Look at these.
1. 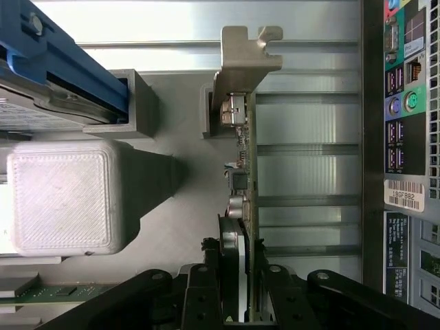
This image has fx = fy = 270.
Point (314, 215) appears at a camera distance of 21.1 centimeters.
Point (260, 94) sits 20.9 centimeters from the camera.
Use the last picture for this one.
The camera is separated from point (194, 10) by 20.6 centimeters.
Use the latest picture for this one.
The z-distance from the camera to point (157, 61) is 20.8 centimeters.
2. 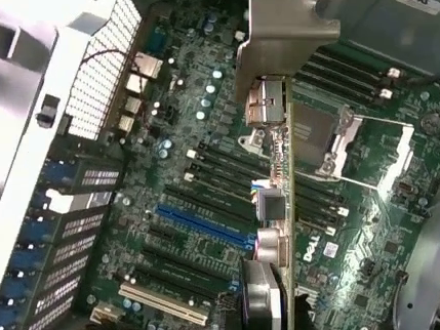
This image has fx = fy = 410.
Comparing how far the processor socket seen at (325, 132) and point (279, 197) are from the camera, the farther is the processor socket seen at (325, 132).
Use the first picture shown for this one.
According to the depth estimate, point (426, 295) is 18.1 centimeters from the camera.
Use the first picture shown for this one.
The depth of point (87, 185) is 6.3 centimeters.
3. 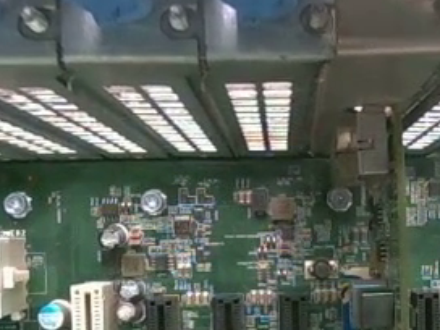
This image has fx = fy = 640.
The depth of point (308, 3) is 9.6 centimeters.
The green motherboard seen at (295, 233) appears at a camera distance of 20.1 centimeters.
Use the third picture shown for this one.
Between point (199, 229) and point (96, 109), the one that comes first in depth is point (96, 109).
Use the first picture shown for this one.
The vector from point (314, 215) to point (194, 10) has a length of 18.3 centimeters.
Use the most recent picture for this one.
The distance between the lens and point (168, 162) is 20.8 centimeters.
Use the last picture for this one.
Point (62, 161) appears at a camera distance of 21.2 centimeters.
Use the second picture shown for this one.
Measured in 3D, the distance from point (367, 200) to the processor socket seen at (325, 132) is 7.5 centimeters.
